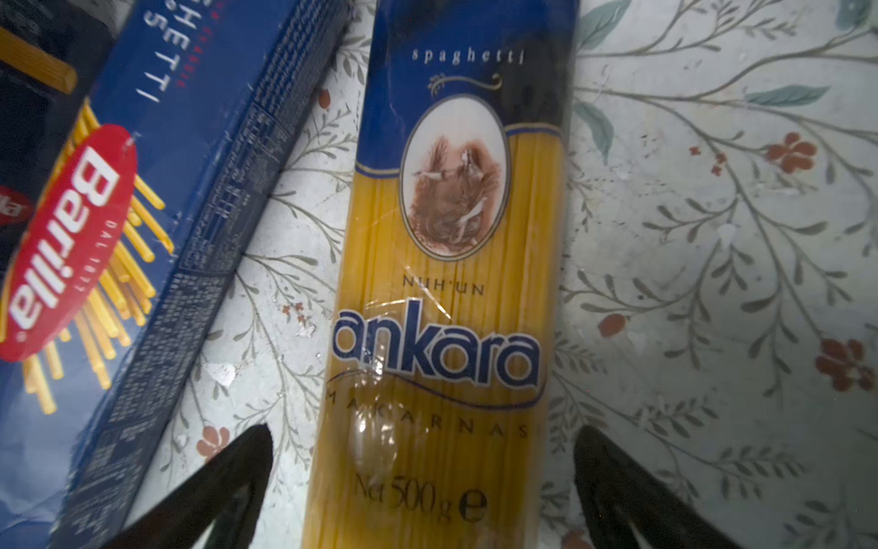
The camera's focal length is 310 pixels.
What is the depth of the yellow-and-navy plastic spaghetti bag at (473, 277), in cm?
11.1
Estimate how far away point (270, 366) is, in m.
0.137
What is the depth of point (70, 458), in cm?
10.6
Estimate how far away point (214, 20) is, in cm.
11.3
